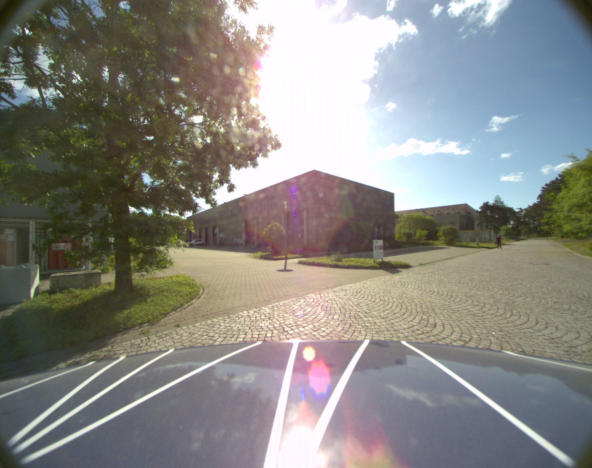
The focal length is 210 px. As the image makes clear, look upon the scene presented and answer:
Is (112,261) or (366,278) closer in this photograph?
(112,261)

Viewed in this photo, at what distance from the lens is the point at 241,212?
4362 cm

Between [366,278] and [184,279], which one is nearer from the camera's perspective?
[184,279]

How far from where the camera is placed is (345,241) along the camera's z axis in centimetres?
3076

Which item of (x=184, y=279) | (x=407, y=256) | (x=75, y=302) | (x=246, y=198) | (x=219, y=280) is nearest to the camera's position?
(x=75, y=302)

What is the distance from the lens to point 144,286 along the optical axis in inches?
259

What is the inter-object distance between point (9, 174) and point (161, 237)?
427 centimetres

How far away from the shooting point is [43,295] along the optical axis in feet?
19.3

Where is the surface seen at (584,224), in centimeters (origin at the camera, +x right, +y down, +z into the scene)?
(2170, -93, 1571)

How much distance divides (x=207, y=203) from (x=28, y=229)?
31.2 ft

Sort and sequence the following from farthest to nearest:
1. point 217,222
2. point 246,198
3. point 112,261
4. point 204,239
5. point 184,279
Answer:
point 204,239
point 217,222
point 246,198
point 184,279
point 112,261

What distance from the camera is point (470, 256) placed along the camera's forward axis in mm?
16269

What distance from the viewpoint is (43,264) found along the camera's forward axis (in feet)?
28.8

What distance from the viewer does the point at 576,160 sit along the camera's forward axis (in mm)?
16587

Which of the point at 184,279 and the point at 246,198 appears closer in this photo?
the point at 184,279

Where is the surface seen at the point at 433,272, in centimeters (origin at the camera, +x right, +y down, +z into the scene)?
(608, 163, 930)

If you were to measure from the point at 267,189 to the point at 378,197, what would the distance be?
20.0 meters

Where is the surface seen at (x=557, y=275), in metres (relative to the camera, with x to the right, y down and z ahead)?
(10.71, 1.61, 8.55)

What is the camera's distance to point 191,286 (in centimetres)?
649

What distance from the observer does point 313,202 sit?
27.3m

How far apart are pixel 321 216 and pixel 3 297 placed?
82.9ft

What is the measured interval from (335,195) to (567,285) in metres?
24.4

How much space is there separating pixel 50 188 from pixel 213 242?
2091 inches
